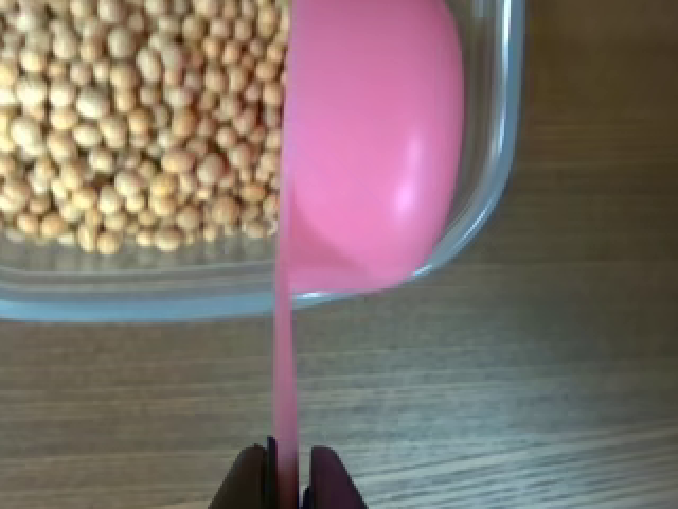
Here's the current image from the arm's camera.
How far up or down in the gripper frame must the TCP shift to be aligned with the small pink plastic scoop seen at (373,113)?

Up: 4.1cm.

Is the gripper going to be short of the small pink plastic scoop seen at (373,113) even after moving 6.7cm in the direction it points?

Nope.

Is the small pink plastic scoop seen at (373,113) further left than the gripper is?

Nope.

